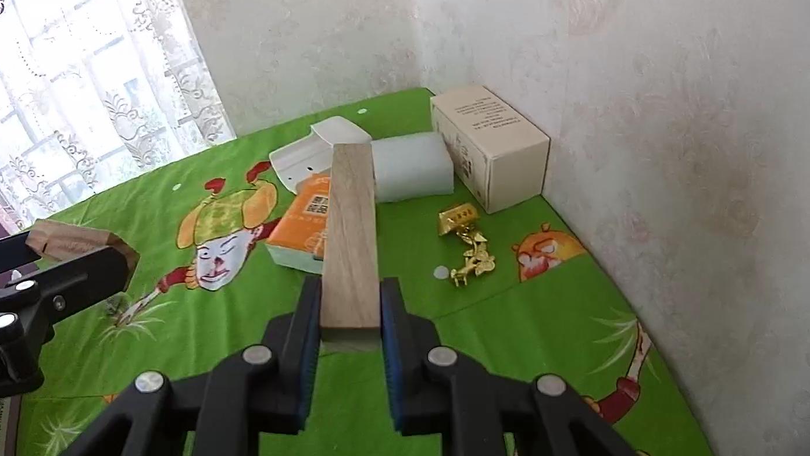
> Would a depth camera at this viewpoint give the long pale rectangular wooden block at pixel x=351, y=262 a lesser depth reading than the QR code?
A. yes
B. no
A. yes
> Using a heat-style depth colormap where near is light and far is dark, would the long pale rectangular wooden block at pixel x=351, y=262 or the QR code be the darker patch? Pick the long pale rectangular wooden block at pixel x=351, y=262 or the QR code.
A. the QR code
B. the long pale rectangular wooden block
A. the QR code
